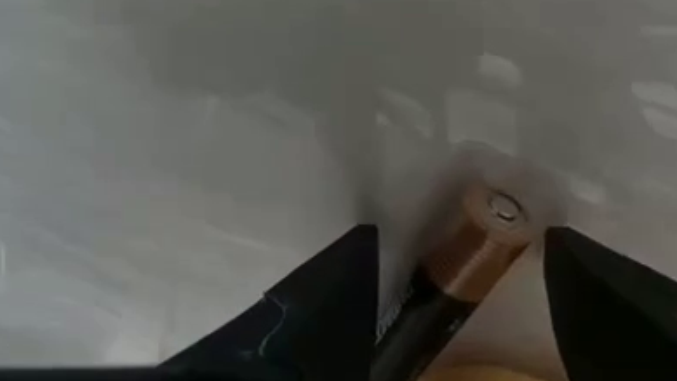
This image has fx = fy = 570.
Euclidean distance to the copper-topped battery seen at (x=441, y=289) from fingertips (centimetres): 1
